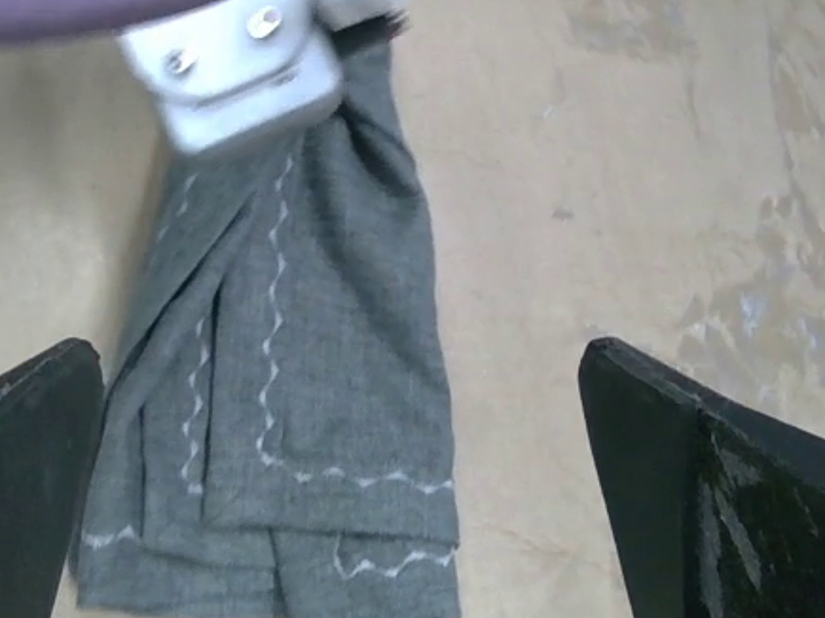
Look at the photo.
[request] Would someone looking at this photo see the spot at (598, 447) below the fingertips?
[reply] Yes.
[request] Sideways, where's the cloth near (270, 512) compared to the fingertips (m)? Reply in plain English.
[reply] In the left-right direction, the cloth near (270, 512) is displaced from the claw by 0.026 metres left.
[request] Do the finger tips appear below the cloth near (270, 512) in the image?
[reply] No.
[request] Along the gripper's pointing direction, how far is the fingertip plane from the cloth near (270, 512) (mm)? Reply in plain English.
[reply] In the pointing direction, the distance still to close between the jaws and the cloth near (270, 512) is 31 millimetres.
